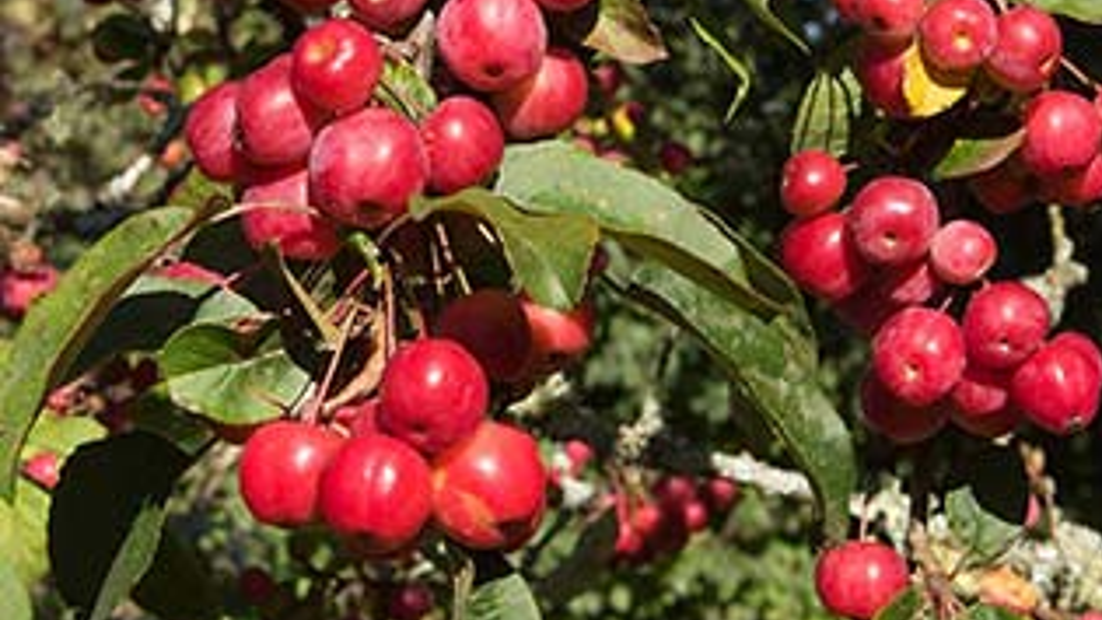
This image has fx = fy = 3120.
distance from the spot at (428, 201) to the glossy red fruit located at (491, 488) (mm)?
=> 61 mm
Is the spot at (876, 141) at a shallower depth than the spot at (428, 201)?
=> no
Is the glossy red fruit located at (491, 488) more than 300 mm from where the picture was taken?
=> yes
Any idea how far the spot at (876, 141) is from the spot at (477, 271) (mm)?
=> 154 mm
Estimate depth: the green leaf located at (641, 218). I need it in mm.
=> 635 mm
Judge whether the spot at (477, 271) lies more than 1200 mm away from the camera.
=> no
